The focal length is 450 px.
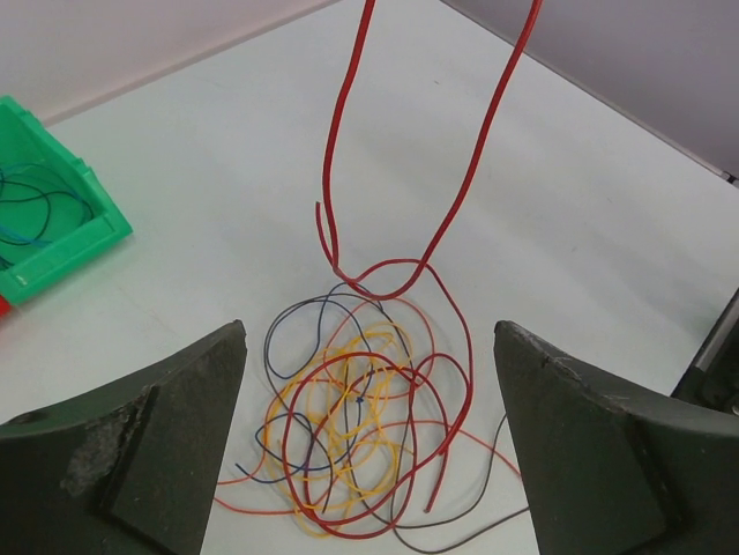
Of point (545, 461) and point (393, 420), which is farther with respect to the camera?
point (393, 420)

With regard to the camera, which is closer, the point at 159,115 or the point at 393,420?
the point at 393,420

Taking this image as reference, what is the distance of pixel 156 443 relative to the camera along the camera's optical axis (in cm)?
9.0

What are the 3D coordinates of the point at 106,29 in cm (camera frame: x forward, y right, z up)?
(53.7, -32.1, 30.2)

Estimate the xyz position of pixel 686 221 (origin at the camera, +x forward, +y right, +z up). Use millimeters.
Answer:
(565, 395, 75)

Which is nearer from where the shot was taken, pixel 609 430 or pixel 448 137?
pixel 609 430

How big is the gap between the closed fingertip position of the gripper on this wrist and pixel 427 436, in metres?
0.28

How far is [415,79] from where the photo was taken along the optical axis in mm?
648

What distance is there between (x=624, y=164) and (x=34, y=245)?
2.325ft

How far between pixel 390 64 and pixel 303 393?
1.634 ft

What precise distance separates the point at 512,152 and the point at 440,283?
23.5cm

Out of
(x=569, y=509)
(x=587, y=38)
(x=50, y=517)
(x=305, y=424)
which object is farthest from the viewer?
(x=587, y=38)

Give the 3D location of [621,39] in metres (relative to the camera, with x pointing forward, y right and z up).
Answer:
(0.669, 0.372, 0.361)

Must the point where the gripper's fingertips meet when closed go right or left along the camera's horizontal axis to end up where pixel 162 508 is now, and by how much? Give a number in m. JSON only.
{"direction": "left", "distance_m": 0.042}

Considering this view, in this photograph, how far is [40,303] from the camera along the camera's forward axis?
42.3 centimetres

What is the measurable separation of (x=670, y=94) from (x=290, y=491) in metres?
0.74

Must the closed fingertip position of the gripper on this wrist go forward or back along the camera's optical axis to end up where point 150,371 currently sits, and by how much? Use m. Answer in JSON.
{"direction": "back", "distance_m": 0.046}

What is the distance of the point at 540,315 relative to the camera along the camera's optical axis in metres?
0.47

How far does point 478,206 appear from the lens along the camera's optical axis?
21.28 inches

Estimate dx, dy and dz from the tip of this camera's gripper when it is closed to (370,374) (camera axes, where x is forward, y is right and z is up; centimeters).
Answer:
(26.6, -0.1, -6.8)

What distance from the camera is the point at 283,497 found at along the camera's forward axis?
1.190 ft

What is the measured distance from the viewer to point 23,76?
51.0 cm

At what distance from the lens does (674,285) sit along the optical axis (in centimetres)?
51.3

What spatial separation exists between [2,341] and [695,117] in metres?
0.90

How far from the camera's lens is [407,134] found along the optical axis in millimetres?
588

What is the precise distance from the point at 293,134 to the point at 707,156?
617 millimetres

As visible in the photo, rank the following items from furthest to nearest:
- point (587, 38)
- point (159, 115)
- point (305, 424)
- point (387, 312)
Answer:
point (587, 38) > point (159, 115) > point (387, 312) > point (305, 424)
